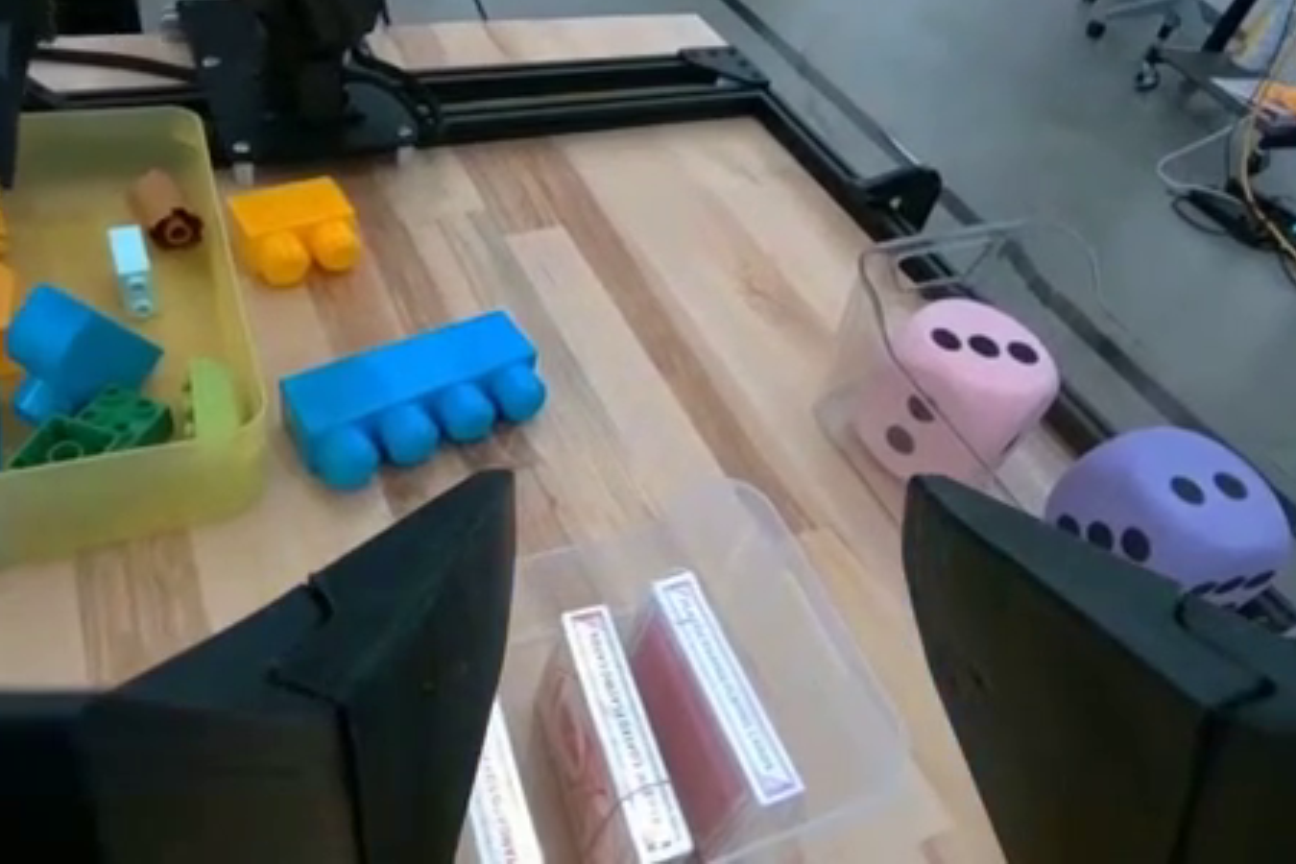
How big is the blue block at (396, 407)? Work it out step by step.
Physical span ≈ 12.6 cm
Edge pixels: (296, 441), (533, 362)
Span in pixels = √((533 - 296)² + (441 - 362)²) = 250 px
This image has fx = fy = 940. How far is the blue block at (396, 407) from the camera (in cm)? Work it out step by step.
Depth = focal length × physical span / span in pixels = 940 × 12.6 / 250 = 47.4 cm
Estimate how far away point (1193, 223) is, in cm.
277.8
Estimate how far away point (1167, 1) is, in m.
3.619
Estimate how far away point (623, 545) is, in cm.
46.2
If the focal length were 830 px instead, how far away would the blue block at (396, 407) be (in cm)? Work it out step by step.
Depth = focal length × physical span / span in pixels = 830 × 12.6 / 250 = 41.8 cm
